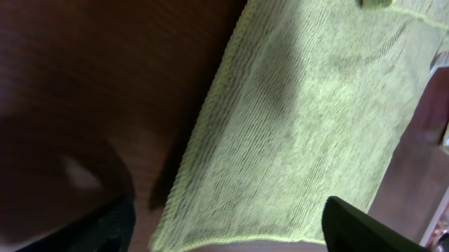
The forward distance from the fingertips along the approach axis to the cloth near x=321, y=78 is 8.5 centimetres.
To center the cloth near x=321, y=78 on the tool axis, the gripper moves 6.7 centimetres to the right and 3.3 centimetres up.
